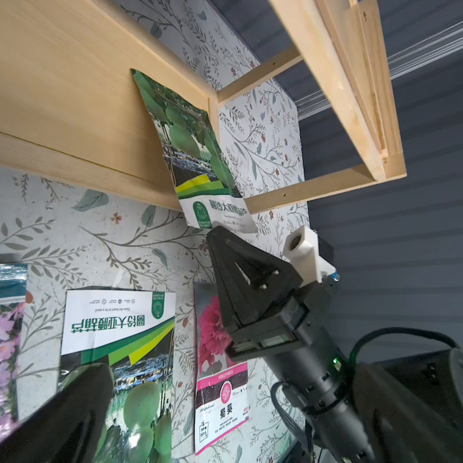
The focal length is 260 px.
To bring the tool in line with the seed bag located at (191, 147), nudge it left.
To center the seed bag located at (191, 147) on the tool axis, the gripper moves 39 millimeters left and 38 millimeters up.
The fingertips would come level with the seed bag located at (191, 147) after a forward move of 218 millimeters.
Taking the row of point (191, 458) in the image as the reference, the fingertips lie above it.
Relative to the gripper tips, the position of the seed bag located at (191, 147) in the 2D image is higher.
